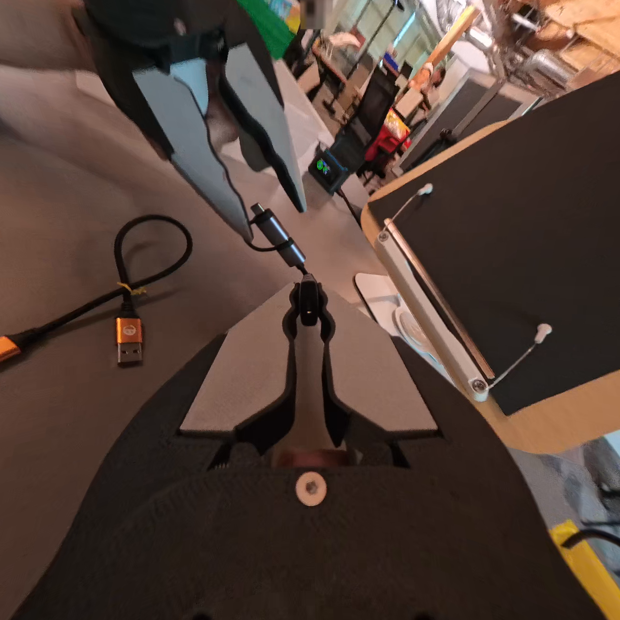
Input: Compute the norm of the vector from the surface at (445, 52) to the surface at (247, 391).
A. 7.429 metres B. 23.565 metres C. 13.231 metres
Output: A
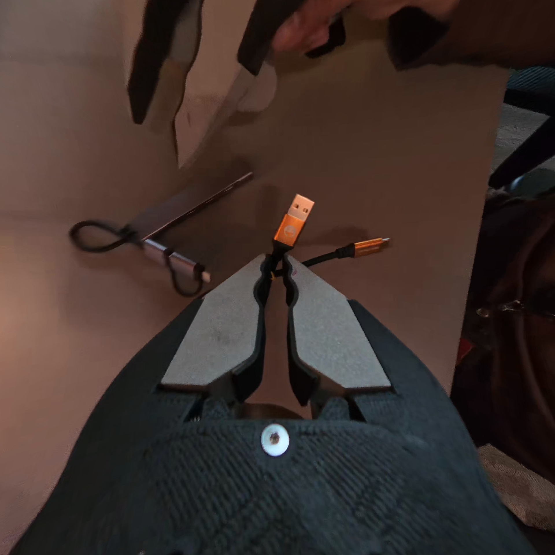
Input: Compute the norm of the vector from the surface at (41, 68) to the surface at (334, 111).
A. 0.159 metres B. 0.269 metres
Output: B
